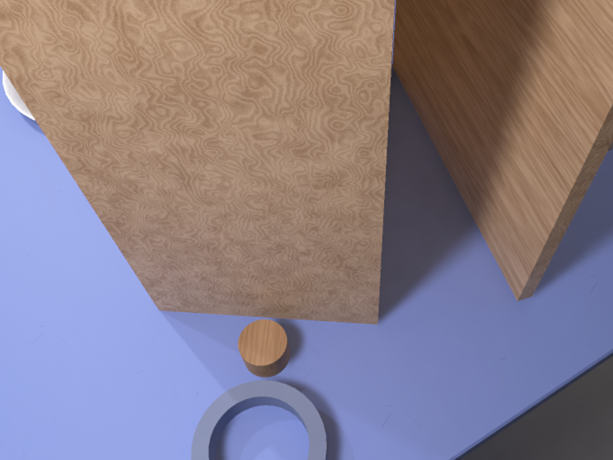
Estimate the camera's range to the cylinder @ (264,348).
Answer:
0.514 m
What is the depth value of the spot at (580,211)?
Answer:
0.593 m
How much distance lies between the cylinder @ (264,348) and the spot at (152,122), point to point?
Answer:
0.231 m
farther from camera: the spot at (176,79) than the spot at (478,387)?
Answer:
no
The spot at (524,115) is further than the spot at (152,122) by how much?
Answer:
0.088 m
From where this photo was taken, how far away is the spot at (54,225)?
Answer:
0.629 m
